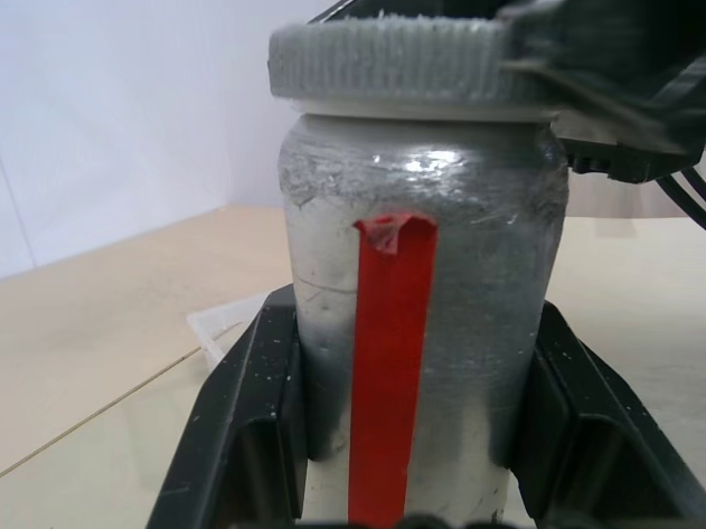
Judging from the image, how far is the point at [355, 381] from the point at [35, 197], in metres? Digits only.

0.638

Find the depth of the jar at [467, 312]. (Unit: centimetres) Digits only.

5.8

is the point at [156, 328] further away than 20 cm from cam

yes

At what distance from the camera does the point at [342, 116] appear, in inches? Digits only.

2.3

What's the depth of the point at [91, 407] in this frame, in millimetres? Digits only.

270

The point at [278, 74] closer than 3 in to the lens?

yes

